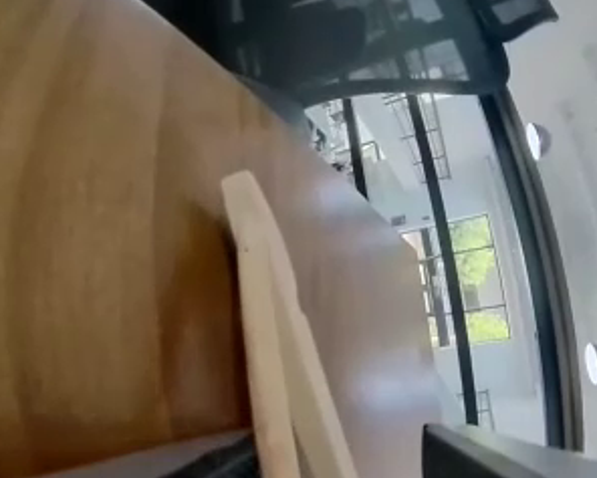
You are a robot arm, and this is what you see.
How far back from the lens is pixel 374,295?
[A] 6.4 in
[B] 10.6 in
B
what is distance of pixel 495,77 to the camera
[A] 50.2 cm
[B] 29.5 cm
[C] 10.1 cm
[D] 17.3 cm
A
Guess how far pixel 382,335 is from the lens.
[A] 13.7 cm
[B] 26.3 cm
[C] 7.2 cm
B
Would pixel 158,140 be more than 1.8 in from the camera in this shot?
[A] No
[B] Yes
B
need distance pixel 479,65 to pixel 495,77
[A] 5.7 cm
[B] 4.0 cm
B
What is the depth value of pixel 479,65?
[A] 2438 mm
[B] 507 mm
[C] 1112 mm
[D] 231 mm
B
